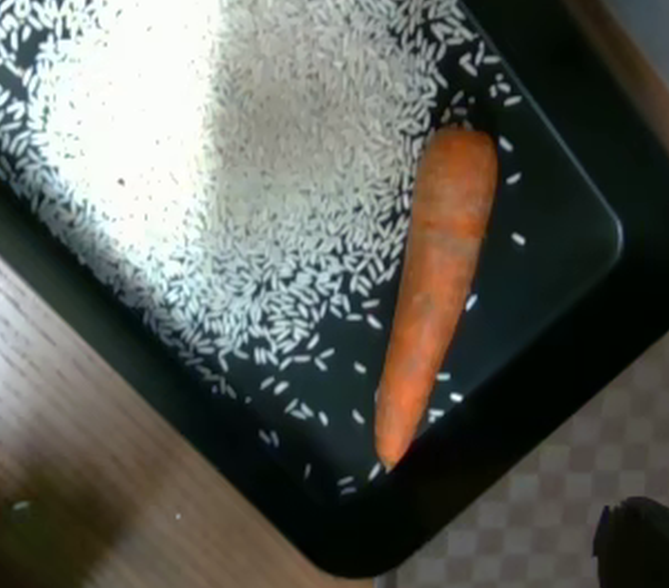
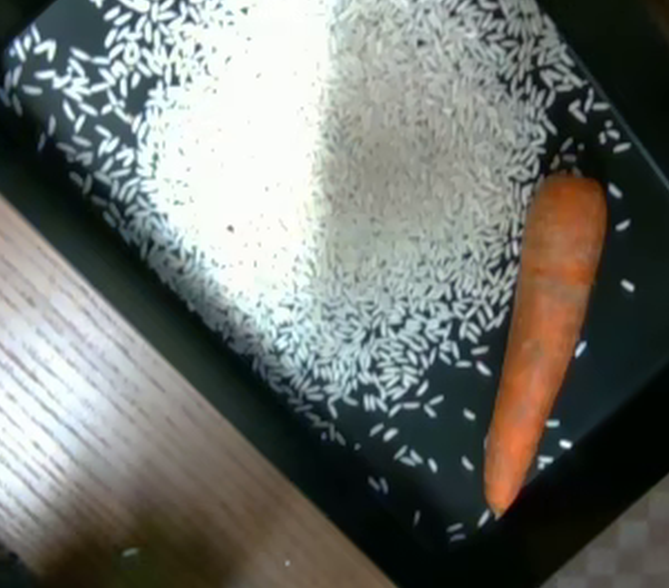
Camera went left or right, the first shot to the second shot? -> left
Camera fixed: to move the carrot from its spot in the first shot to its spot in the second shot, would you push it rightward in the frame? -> yes
